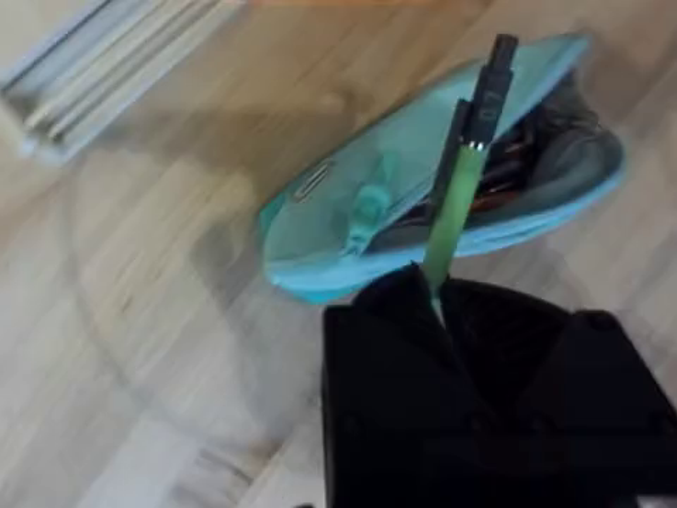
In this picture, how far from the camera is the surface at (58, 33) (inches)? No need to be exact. 11
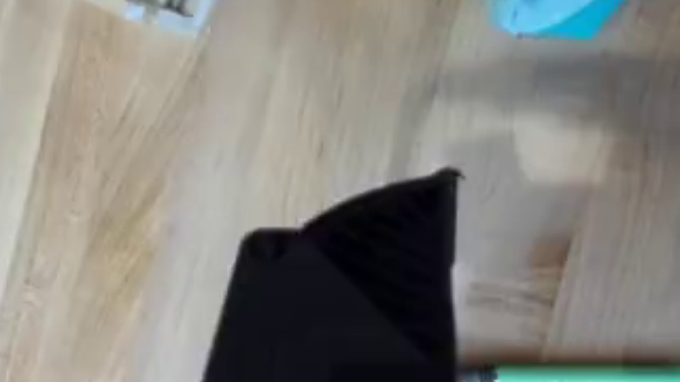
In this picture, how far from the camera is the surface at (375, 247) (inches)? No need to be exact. 6
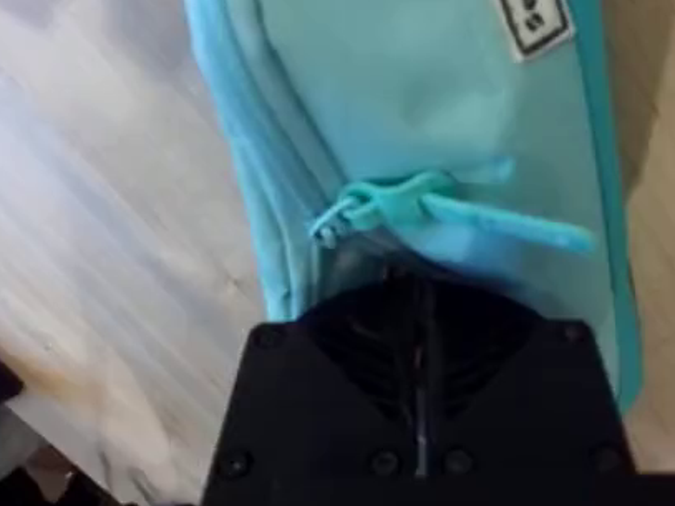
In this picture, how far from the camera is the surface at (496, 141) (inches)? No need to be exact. 6
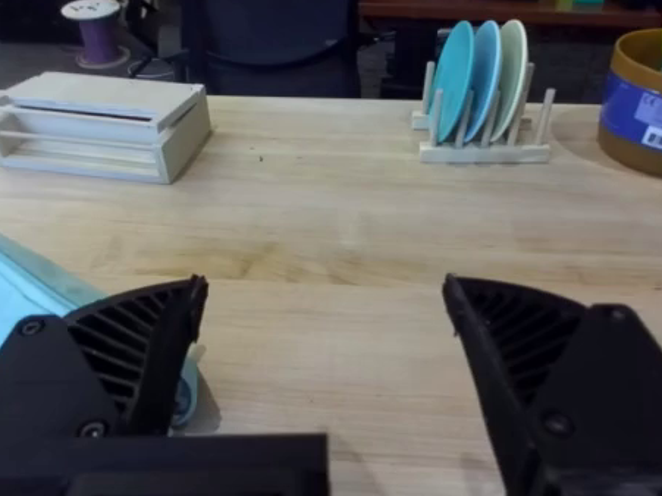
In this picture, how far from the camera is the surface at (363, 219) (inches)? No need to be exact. 18
